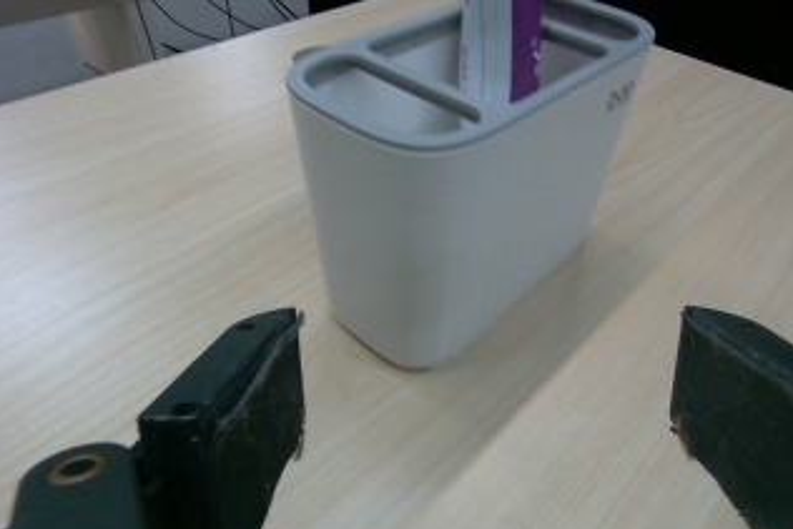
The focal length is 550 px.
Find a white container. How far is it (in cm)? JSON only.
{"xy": [455, 181], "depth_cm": 16.3}
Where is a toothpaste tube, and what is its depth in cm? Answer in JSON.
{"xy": [510, 76], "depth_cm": 22.3}
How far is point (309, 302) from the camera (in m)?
0.261
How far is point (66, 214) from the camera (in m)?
0.297
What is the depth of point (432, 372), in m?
0.236
